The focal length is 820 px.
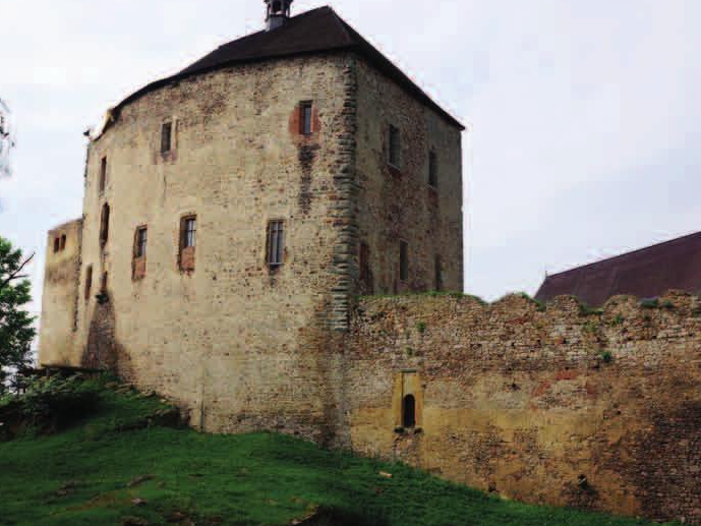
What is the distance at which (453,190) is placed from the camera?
29265 mm

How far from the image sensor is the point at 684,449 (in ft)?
57.5

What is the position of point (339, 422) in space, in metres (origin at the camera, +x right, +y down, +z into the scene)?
(-0.30, 4.36, 22.39)

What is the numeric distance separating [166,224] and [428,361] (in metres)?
10.4

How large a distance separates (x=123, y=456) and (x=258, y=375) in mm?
4376

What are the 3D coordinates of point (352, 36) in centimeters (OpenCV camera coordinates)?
(7, -750, 2729)

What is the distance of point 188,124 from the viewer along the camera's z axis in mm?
26839

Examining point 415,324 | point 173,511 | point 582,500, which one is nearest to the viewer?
point 173,511

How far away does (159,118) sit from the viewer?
91.8 feet

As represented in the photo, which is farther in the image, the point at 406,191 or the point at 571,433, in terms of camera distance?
the point at 406,191

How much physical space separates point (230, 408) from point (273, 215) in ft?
18.9

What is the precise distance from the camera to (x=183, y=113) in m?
27.1

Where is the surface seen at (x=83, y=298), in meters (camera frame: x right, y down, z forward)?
(-10.15, 1.36, 31.73)

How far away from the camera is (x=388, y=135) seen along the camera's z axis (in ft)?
85.7

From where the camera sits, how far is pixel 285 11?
33.3m

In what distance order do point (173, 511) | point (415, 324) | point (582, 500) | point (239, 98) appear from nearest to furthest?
point (173, 511)
point (582, 500)
point (415, 324)
point (239, 98)

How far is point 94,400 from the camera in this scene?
25.3 m

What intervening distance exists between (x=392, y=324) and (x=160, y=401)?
8051 millimetres

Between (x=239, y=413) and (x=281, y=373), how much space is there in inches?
68.4

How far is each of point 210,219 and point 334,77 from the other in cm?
575

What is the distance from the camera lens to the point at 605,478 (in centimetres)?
1837

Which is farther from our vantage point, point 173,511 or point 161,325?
point 161,325

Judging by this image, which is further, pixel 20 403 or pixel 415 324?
pixel 20 403
